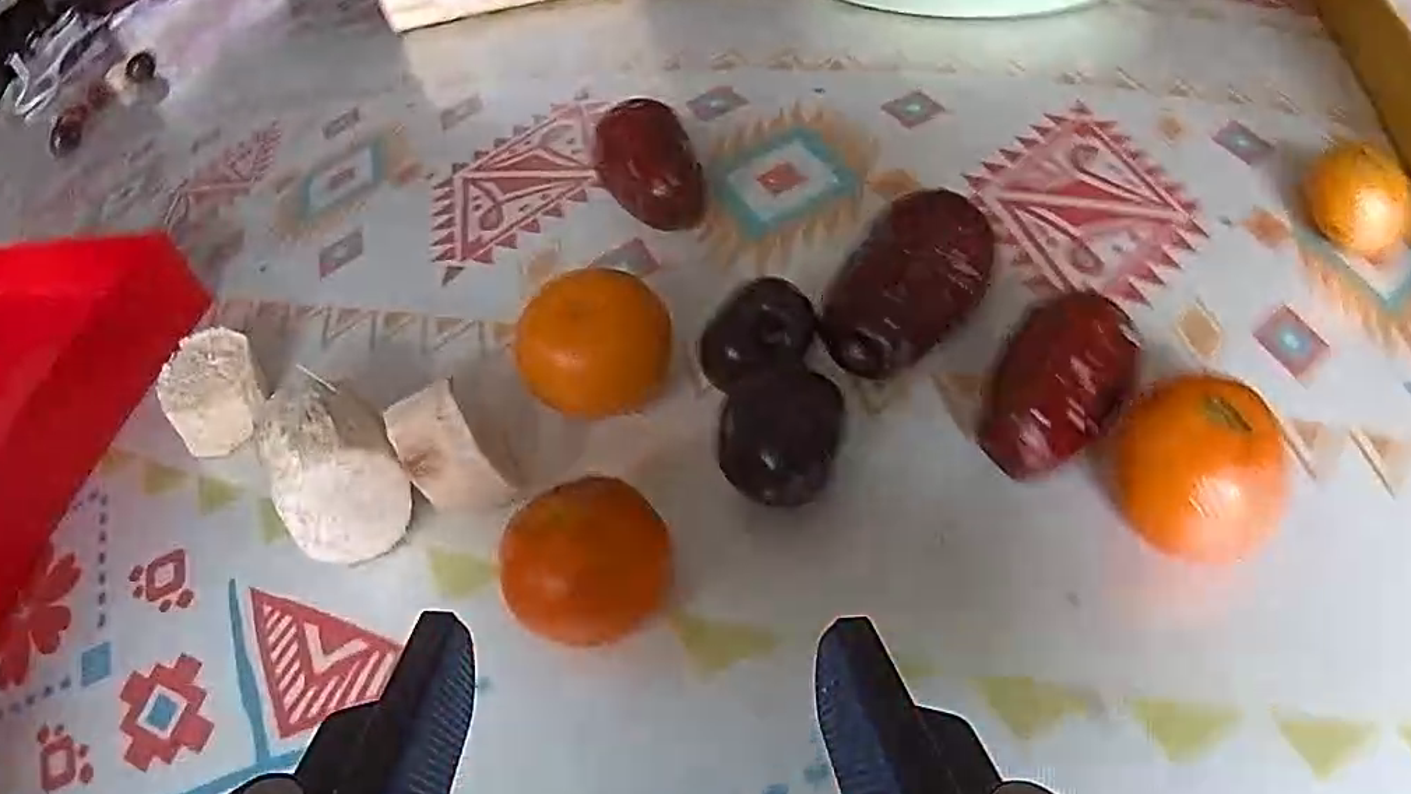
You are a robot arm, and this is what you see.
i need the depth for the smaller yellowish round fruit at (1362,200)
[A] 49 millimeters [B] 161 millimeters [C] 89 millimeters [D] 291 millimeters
B
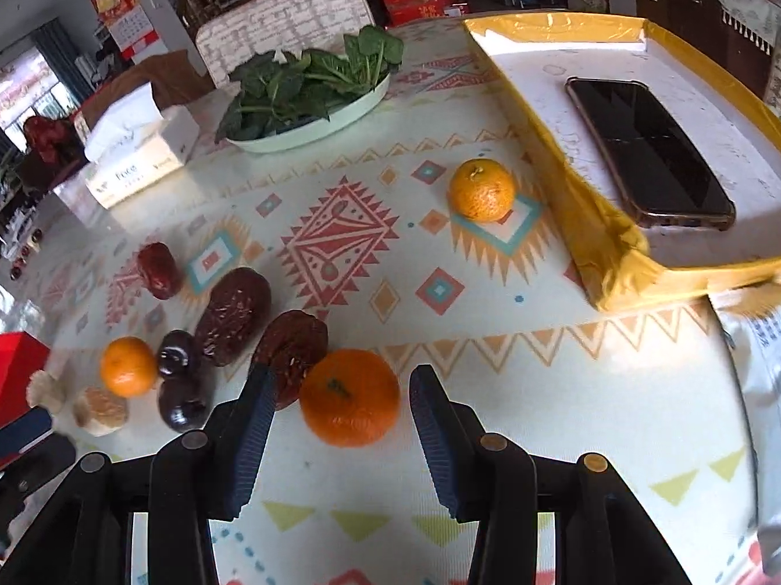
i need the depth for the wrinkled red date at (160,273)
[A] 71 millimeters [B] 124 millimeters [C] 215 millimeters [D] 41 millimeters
C
